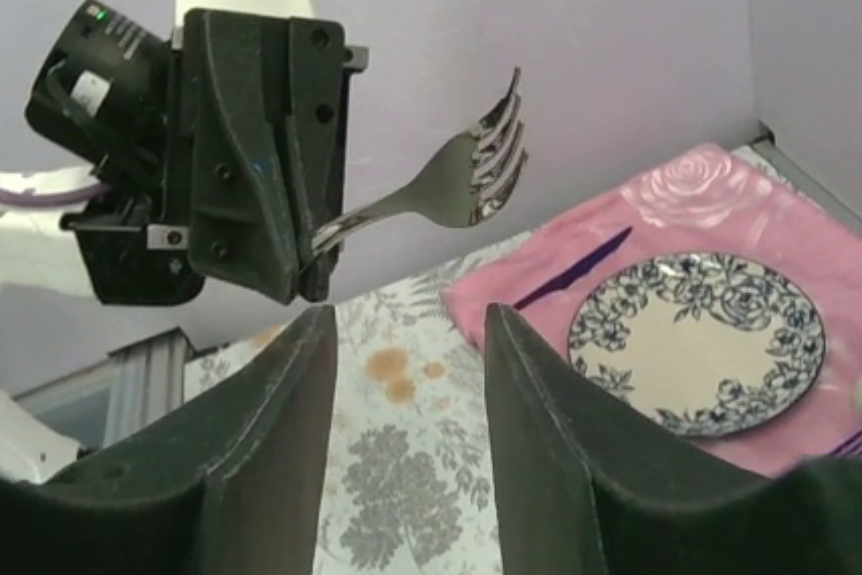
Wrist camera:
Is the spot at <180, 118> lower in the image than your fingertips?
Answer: No.
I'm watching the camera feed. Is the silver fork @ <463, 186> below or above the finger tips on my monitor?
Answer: The silver fork @ <463, 186> appears above the finger tips in the picture.
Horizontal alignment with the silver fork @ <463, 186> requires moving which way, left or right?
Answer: It's right for the silver fork @ <463, 186>.
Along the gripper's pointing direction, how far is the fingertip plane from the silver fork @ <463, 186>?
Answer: About 3.9cm, forward only.
